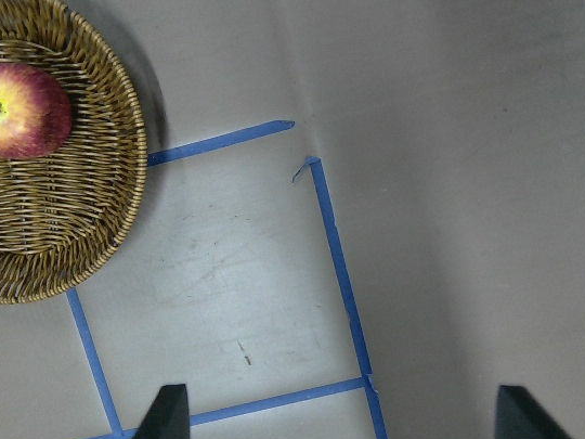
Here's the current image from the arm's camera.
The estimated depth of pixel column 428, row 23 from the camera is 403 mm.
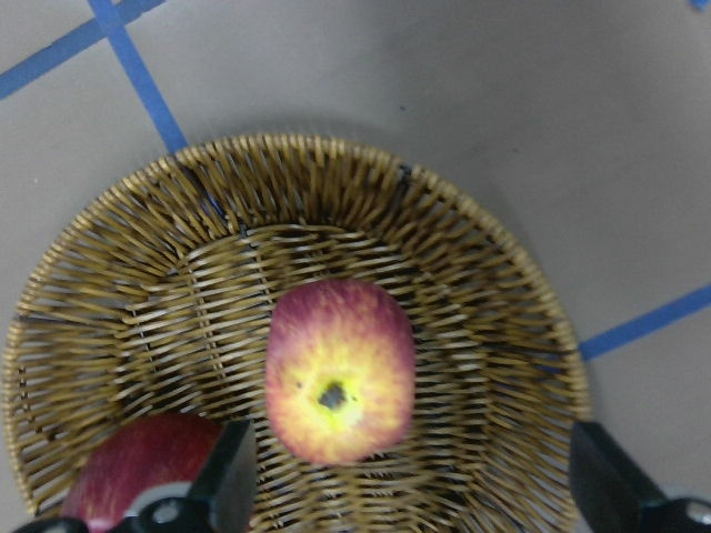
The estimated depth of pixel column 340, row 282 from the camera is 195 mm.
